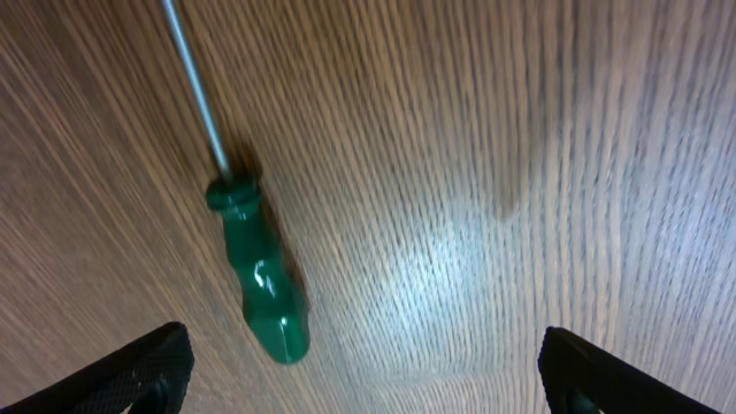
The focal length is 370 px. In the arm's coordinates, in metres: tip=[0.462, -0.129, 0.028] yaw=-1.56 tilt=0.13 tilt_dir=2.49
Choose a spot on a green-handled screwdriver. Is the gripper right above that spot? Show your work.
Green-handled screwdriver: at (274, 304)
Going straight down, the gripper lands at: (373, 249)
Error right in the picture ≈ -0.032 m
Error up in the picture ≈ -0.013 m
Picture right, in the arm's axes = (cos(yaw), sin(yaw)) = (cos(-1.56), sin(-1.56)) = (0.011, -1.000)
Picture up, in the arm's axes = (-sin(yaw), cos(yaw)) = (1.000, 0.011)
Move = error right × picture right + error up × picture up = -0.032 × (0.011, -1.000) + (-0.013) × (1.000, 0.011) = (-0.013, 0.032) m
New position = tip + move = (0.462, -0.129) + (-0.013, 0.032) = (0.449, -0.097) m
Length of the move = √((-0.013)² + 0.032²) = 0.035 m
Lined up (within 0.02 m)? 0.035 ≥ 0.02, so no
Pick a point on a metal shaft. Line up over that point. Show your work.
Metal shaft: at (221, 156)
Going straight down, the gripper lands at: (373, 249)
Error right in the picture ≈ -0.048 m
Error up in the picture ≈ 0.033 m
Picture right, in the arm's axes = (cos(yaw), sin(yaw)) = (cos(-1.56), sin(-1.56)) = (0.011, -1.000)
Picture up, in the arm's axes = (-sin(yaw), cos(yaw)) = (1.000, 0.011)
Move = error right × picture right + error up × picture up = -0.048 × (0.011, -1.000) + 0.033 × (1.000, 0.011) = (0.032, 0.048) m
New position = tip + move = (0.462, -0.129) + (0.032, 0.048) = (0.494, -0.081) m
Length of the move = √(0.032² + 0.048²) = 0.058 m
Lined up already (within 0.02 m)? 0.058 ≥ 0.02, so no
